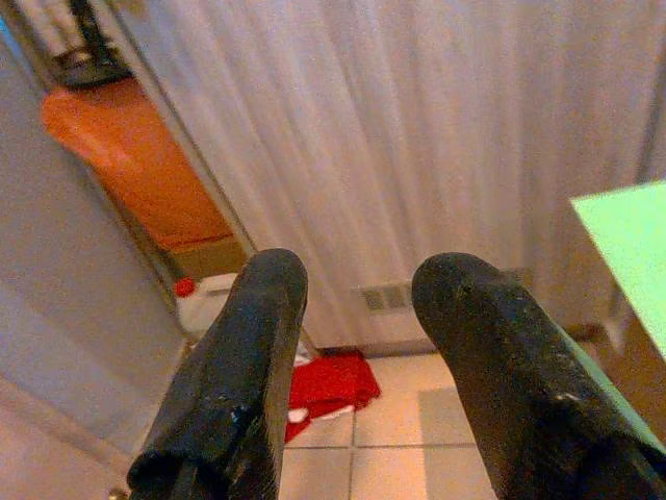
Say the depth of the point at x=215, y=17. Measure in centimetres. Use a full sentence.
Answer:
The estimated depth of the point at x=215, y=17 from the camera is 44.2 centimetres.
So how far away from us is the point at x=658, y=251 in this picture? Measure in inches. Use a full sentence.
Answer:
The camera is separated from the point at x=658, y=251 by 11.4 inches.
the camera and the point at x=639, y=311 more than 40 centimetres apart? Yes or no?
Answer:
No
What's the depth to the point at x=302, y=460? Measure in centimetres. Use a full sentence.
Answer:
Measured from the camera, the point at x=302, y=460 is 80.1 centimetres away.
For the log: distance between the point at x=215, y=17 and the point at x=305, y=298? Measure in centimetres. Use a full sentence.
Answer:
The distance separating the point at x=215, y=17 and the point at x=305, y=298 is roughly 43.5 centimetres.
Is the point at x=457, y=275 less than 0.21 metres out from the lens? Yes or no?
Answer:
Yes
